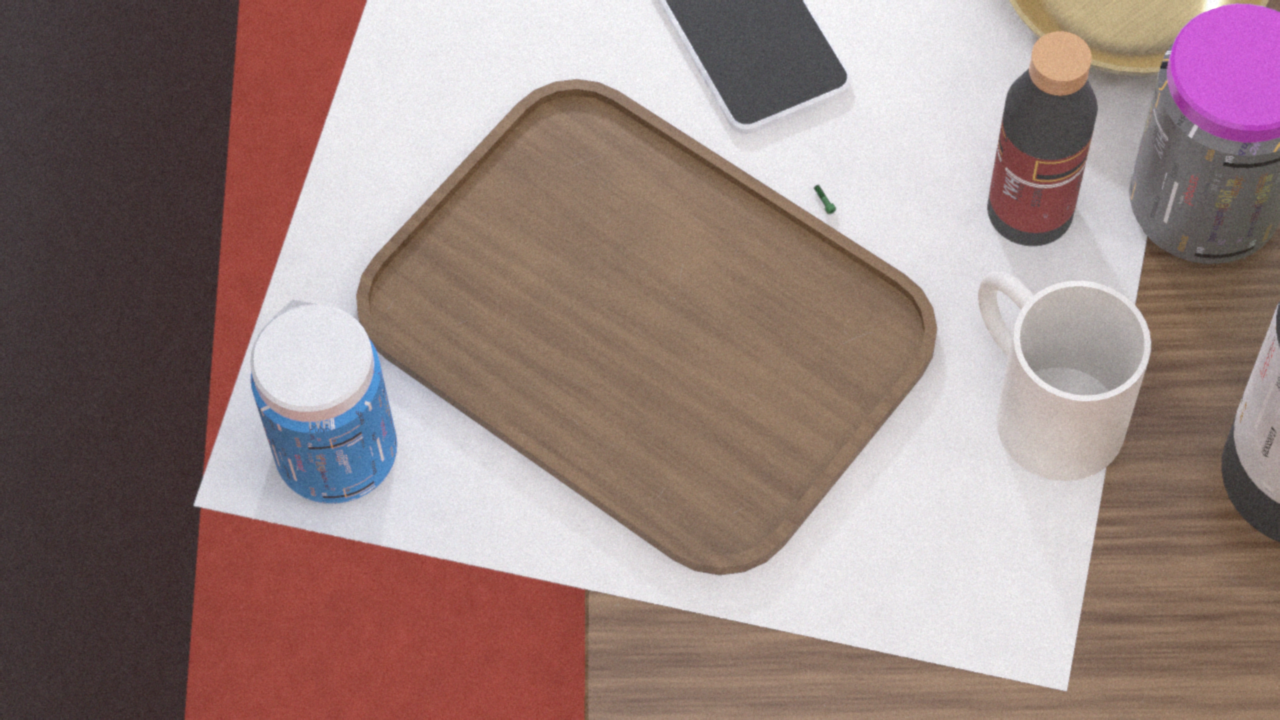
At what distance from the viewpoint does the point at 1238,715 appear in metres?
1.371

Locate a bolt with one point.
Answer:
(825, 200)

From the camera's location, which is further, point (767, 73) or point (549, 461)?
point (767, 73)

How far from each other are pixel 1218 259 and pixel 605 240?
333mm

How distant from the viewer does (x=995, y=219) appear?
1.497 meters

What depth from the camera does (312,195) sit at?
5.001 ft

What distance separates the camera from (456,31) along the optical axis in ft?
5.163

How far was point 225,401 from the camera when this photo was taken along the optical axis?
2.350m

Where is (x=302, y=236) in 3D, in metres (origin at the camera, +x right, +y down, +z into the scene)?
(-0.187, -0.068, 1.512)

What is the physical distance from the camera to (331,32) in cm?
252.6

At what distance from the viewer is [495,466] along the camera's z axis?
1444 millimetres

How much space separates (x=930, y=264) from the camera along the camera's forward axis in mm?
1495

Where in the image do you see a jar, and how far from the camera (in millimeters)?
(323, 404), 1340 millimeters

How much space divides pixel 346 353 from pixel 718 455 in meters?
0.213

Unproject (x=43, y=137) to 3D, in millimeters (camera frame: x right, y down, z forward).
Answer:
(-383, -143, 1755)

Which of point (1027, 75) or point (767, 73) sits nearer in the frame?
point (1027, 75)

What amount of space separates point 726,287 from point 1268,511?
1.022ft

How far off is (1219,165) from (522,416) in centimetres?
38.5

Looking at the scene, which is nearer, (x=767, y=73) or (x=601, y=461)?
(x=601, y=461)
